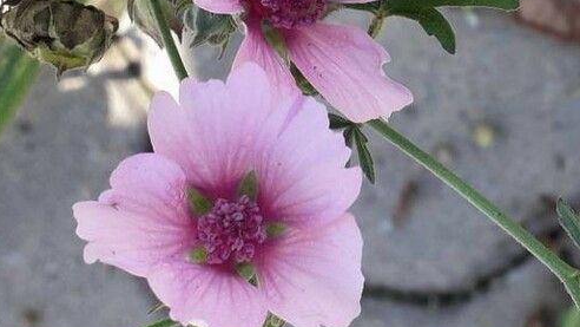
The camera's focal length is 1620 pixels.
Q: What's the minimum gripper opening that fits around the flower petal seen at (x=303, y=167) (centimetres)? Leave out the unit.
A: 2
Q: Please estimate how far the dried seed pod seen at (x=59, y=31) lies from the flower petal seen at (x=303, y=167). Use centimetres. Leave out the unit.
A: 4
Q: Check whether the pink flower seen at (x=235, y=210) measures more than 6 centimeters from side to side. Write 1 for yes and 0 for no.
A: 0
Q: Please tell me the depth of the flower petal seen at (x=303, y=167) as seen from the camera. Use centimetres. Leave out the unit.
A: 24
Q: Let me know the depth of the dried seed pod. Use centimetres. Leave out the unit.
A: 25
